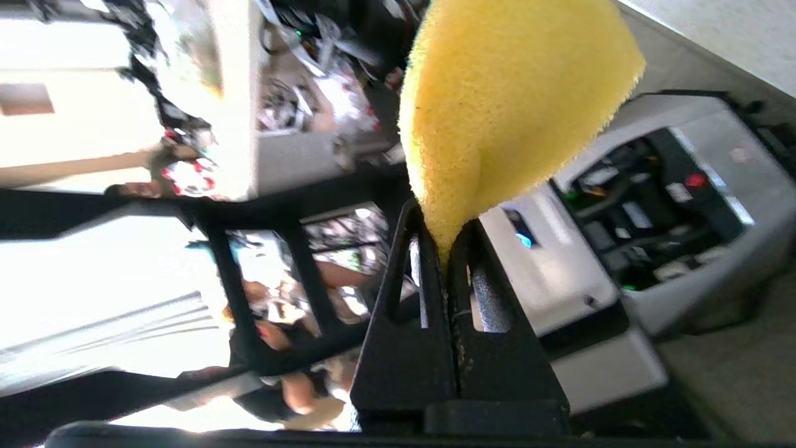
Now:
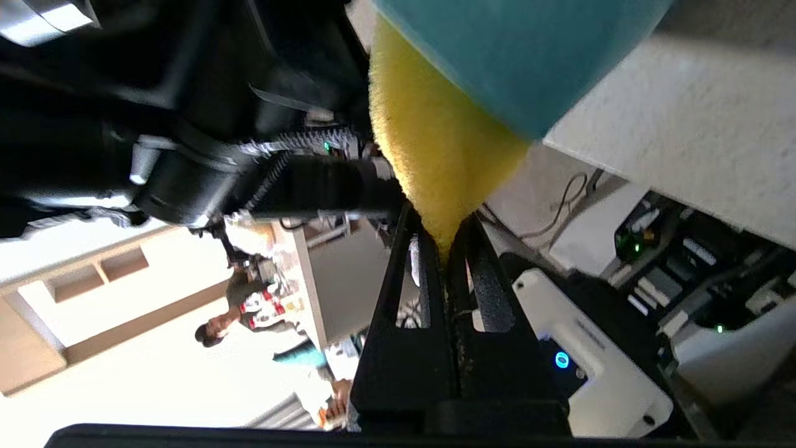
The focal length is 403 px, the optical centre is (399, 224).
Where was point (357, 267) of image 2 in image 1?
[301, 166]
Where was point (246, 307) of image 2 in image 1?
[172, 175]
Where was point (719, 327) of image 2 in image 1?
[627, 287]
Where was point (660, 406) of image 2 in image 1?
[604, 291]
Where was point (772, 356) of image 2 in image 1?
[662, 317]
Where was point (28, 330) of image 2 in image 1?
out of view
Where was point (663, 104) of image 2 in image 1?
out of view
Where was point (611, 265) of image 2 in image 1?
hidden
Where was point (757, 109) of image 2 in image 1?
out of view
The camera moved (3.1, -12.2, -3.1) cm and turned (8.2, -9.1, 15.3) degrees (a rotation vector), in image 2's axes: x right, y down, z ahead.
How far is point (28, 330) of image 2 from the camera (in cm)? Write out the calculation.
Same point in image 1: out of view, so can't triangulate
Depth by eye ≈ 284.6 cm
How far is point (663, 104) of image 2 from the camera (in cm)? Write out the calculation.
Same point in image 1: out of view, so can't triangulate
Depth by eye ≈ 27.2 cm
